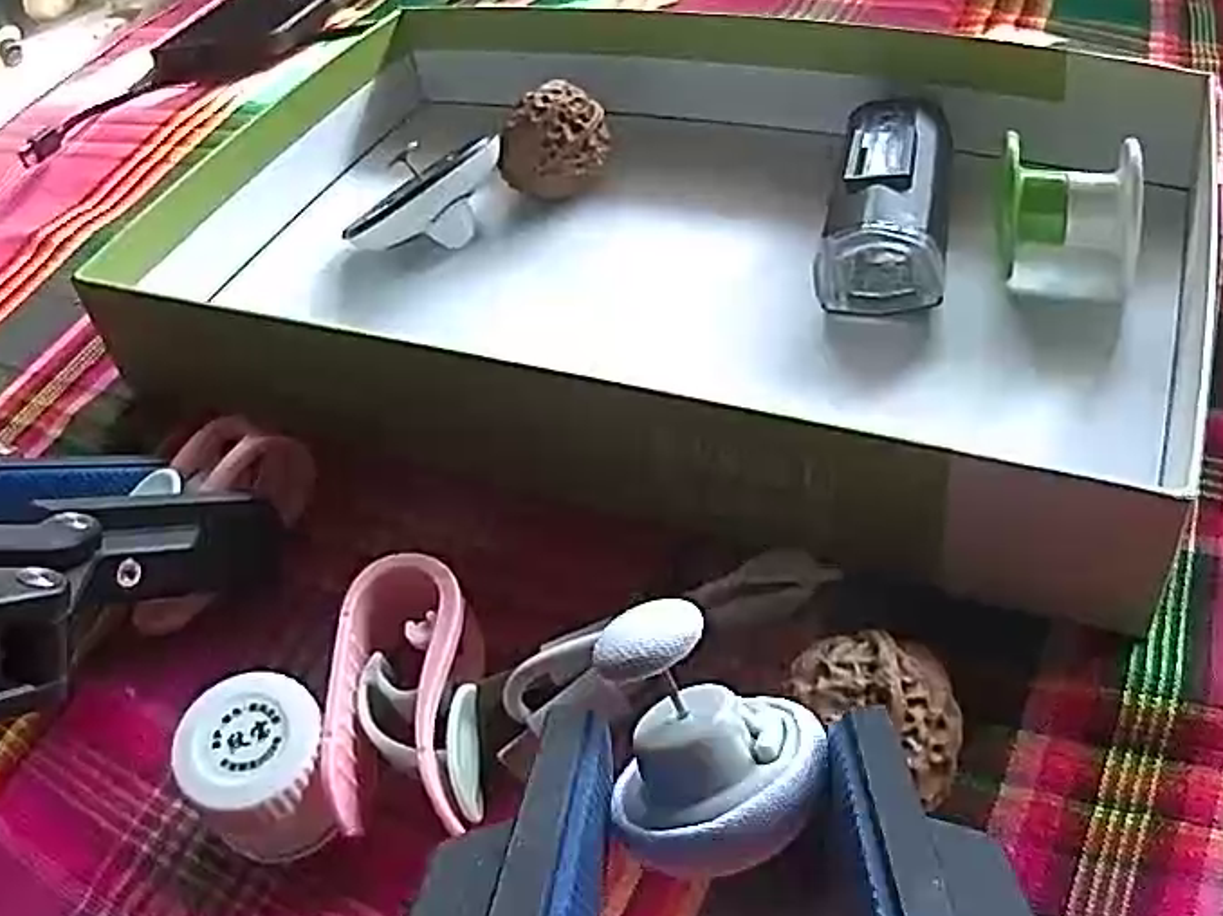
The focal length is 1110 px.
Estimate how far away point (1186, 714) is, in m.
0.163
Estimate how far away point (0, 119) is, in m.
0.419
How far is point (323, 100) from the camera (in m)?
0.297
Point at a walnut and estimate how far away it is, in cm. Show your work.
Position in the image: (837, 673)
Endpoints: (821, 640), (959, 754)
Span in pixels = √((959 − 821)² + (754 − 640)²) = 179 px
Physical span ≈ 2.6 cm
Depth = focal length × physical span / span in pixels = 1110 × 2.6 / 179 = 16.1 cm
